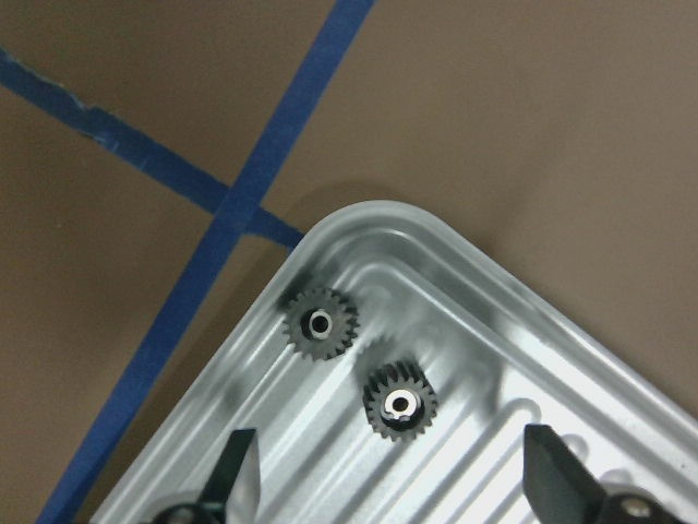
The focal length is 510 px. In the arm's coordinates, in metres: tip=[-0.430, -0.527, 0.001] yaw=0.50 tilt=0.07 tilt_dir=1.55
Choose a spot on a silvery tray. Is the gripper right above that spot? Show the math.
Silvery tray: at (513, 316)
Spot straight below the gripper: (387, 439)
Error right in the picture ≈ 0.040 m
Error up in the picture ≈ 0.040 m
Picture right, in the arm's axes = (cos(yaw), sin(yaw)) = (cos(0.50), sin(0.50)) = (0.878, 0.479)
Picture up, in the arm's axes = (-sin(yaw), cos(yaw)) = (-0.479, 0.878)
Move = error right × picture right + error up × picture up = 0.040 × (0.878, 0.479) + 0.040 × (-0.479, 0.878) = (0.016, 0.054) m
New position = tip + move = (-0.430, -0.527) + (0.016, 0.054) = (-0.414, -0.473) m
Length of the move = √(0.016² + 0.054²) = 0.056 m
Lined up (within 0.02 m)? 0.056 ≥ 0.02, so no
